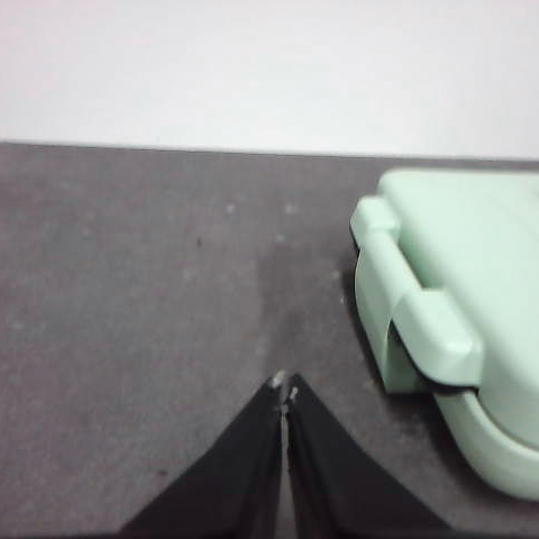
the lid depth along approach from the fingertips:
11 cm
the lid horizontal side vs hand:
right
